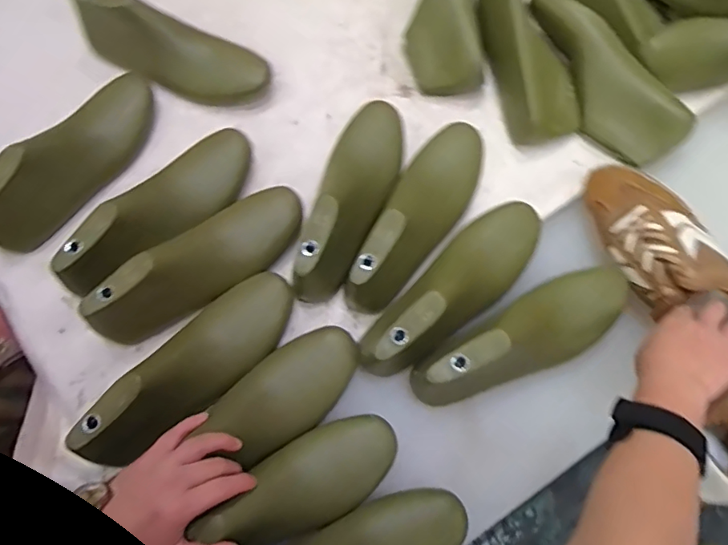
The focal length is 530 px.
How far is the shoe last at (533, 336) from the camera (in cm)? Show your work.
Edges: (413, 393), (627, 285)
Physical size ≈ 24.6 cm
Size in the image = √((627 − 413)² + (393 − 285)²) = 240 px
Depth = focal length × physical size ÷ size in the image = 530 × 24.6 ÷ 240 = 54.3 cm
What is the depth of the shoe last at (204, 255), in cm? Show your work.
Edges: (90, 326), (301, 205)
Physical size ≈ 25.6 cm
Size in the image = √((301 − 90)² + (326 − 205)²) = 243 px
Depth = focal length × physical size ÷ size in the image = 530 × 25.6 ÷ 243 = 55.8 cm
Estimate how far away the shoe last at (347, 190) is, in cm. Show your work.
Edges: (394, 108), (299, 299)
Physical size ≈ 23.8 cm
Size in the image = √((394 − 299)² + (299 − 108)²) = 213 px
Depth = focal length × physical size ÷ size in the image = 530 × 23.8 ÷ 213 = 59.2 cm
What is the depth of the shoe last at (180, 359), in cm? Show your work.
Edges: (83, 458), (289, 286)
Physical size ≈ 26.8 cm
Size in the image = √((289 − 83)² + (458 − 286)²) = 268 px
Depth = focal length × physical size ÷ size in the image = 530 × 26.8 ÷ 268 = 53.0 cm
